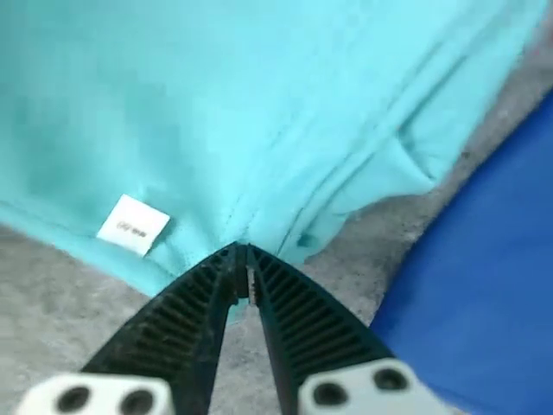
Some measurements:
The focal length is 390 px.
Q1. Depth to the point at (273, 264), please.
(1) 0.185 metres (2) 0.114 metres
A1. (2)

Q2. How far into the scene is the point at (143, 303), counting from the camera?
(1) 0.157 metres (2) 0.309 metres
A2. (1)

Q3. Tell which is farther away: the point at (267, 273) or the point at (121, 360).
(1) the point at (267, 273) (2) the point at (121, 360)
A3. (1)

